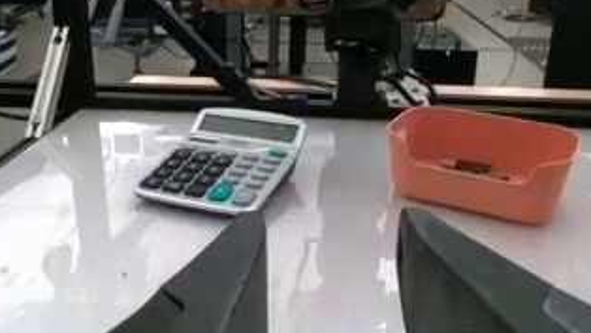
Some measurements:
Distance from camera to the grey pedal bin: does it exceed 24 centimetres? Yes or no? I can't answer that: there isn't a grey pedal bin in the photo.
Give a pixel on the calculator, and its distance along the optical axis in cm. (224, 158), 58 centimetres
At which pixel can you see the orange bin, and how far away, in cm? (479, 194), 52 centimetres
